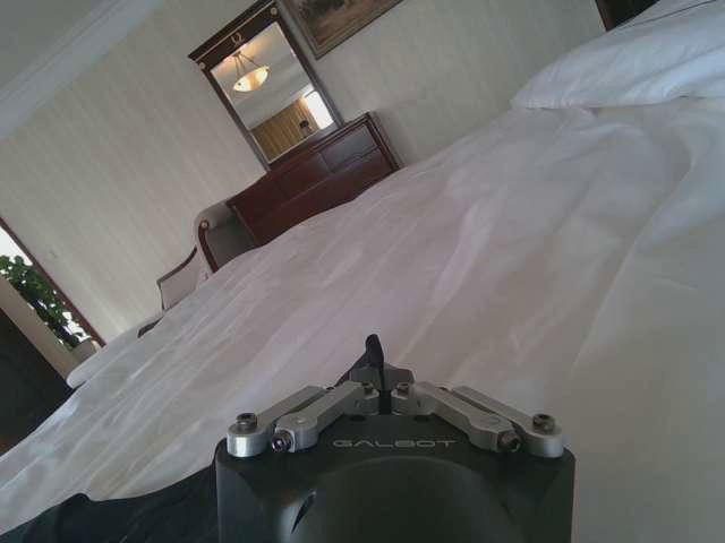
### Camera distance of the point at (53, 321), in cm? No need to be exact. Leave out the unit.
451

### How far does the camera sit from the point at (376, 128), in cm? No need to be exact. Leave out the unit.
285

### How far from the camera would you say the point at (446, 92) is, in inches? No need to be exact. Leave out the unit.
123

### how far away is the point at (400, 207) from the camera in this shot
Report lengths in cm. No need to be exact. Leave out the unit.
84

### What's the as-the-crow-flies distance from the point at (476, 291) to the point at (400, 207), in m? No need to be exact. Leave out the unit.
0.48

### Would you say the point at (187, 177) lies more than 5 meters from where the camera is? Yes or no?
no

